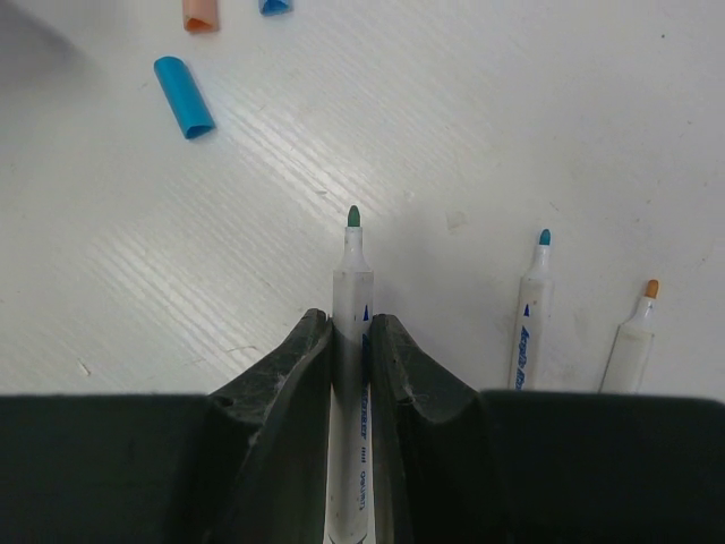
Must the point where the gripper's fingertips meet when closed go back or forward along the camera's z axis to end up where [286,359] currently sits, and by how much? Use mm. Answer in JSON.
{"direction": "back", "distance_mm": 51}

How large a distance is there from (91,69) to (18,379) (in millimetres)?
136

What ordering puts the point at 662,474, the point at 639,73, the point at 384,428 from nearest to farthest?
1. the point at 662,474
2. the point at 384,428
3. the point at 639,73

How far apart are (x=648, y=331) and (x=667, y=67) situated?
0.105 metres

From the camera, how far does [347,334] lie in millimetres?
137

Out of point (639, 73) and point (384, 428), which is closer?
point (384, 428)

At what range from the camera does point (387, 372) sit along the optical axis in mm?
91

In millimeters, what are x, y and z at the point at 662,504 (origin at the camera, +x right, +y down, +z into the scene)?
(20, 15, 29)

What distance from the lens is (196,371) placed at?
18.8 centimetres

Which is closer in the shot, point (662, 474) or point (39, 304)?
point (662, 474)

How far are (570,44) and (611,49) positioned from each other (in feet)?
0.053

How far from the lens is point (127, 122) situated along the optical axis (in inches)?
7.21

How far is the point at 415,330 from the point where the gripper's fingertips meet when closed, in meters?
0.043

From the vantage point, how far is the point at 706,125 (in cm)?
17.5

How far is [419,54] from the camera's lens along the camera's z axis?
0.584 ft

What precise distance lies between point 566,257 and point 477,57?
88mm

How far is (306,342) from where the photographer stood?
110mm

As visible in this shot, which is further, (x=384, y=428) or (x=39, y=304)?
(x=39, y=304)

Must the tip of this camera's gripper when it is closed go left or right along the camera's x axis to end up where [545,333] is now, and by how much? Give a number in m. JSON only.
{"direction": "right", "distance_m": 0.076}

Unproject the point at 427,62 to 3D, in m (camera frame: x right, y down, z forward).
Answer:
(0.027, -0.083, 0.178)

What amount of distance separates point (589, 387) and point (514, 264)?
0.195 feet

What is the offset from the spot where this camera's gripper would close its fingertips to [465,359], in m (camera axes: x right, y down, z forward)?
(0.046, 0.019, 0.034)

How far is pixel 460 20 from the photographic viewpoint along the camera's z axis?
0.177 metres

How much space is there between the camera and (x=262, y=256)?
0.605ft

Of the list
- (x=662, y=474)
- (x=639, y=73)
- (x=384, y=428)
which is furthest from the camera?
(x=639, y=73)

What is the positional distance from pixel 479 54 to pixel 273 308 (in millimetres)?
133

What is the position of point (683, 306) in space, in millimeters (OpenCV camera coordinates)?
(132, 15, 179)
